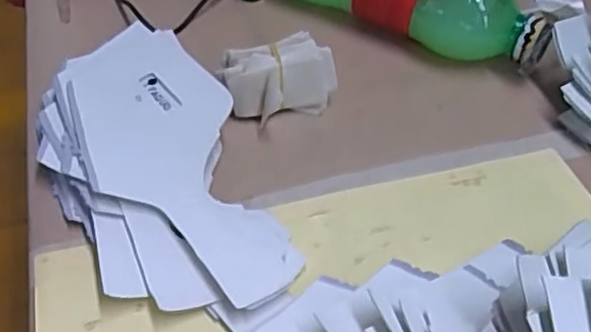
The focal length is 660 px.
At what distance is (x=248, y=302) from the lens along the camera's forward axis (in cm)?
32.9

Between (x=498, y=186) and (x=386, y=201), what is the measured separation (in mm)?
69

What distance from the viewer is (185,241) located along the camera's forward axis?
351 millimetres

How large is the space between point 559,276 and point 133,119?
0.25m

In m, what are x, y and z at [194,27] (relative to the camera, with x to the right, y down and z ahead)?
(-0.078, -0.108, 0.508)

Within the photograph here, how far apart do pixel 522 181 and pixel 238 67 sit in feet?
0.61

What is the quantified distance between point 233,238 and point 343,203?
72 millimetres

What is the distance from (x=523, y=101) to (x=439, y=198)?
103mm

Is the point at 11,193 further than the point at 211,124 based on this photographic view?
Yes

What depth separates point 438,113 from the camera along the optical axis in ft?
1.43

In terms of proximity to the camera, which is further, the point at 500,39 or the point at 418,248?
the point at 500,39

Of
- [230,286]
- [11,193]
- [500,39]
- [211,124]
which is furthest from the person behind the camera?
[11,193]

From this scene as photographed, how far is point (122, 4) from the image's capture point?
0.50 meters

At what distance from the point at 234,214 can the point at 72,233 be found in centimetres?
9.2

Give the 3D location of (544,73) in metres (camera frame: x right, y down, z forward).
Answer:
(0.168, -0.062, 0.449)

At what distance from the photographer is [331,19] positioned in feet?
1.63

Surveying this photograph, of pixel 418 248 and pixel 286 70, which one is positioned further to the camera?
pixel 286 70

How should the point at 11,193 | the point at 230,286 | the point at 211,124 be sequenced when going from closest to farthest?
the point at 230,286
the point at 211,124
the point at 11,193

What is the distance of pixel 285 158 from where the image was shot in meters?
0.41

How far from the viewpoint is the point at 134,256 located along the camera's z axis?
0.34 meters

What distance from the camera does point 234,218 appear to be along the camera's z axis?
0.37 m

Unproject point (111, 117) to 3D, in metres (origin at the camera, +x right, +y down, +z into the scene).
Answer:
(-0.112, -0.030, 0.395)

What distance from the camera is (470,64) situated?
1.514 feet
